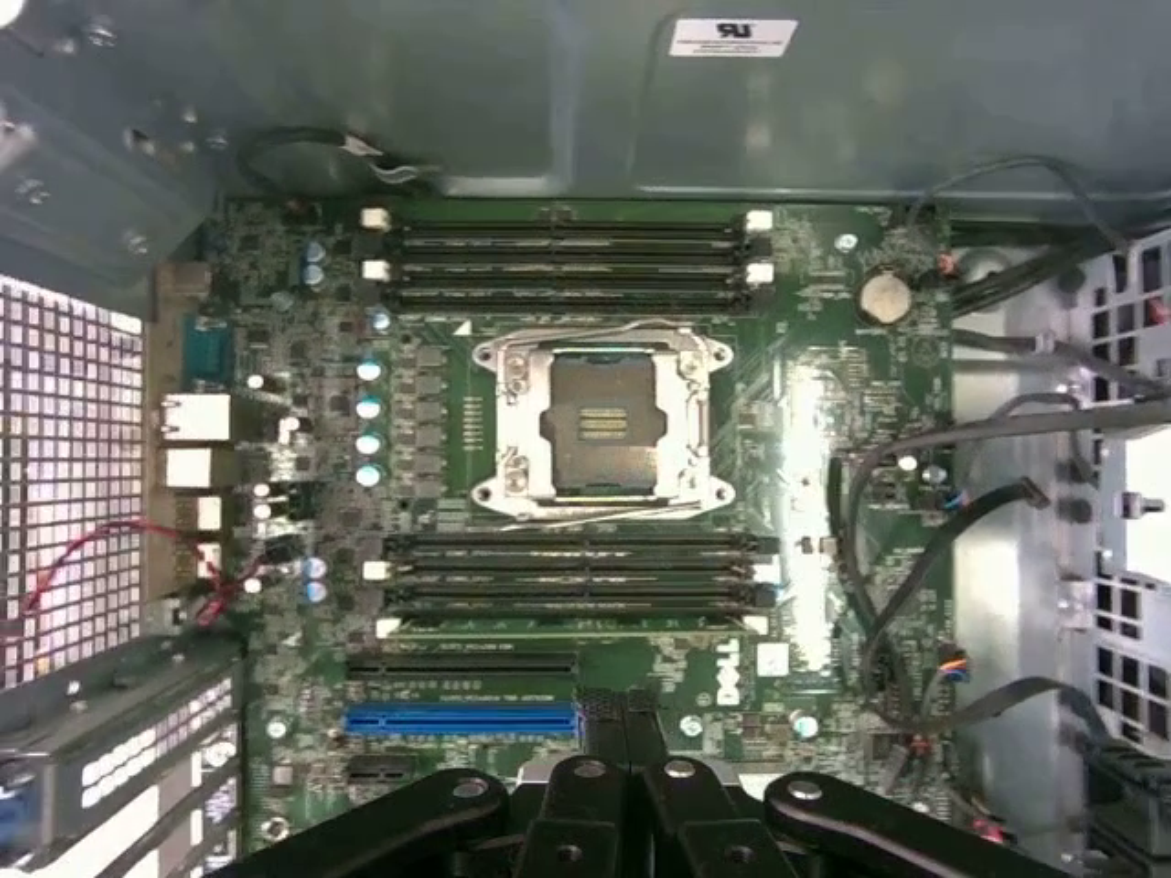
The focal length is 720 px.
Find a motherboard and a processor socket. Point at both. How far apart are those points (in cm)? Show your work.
Motherboard: at (518, 485), depth ≈ 28.4 cm
Processor socket: at (599, 406), depth ≈ 28.7 cm
Difference in the image plane ≈ 4.4 cm
Depth difference = 28.7 - 28.4 = 0.3 cm
Distance = √(difference in the image plane² + depth difference²) = √(4.4² + 0.3²) = 4.4 cm
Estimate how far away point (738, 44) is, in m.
0.187
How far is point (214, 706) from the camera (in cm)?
26.2
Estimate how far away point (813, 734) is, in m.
0.287
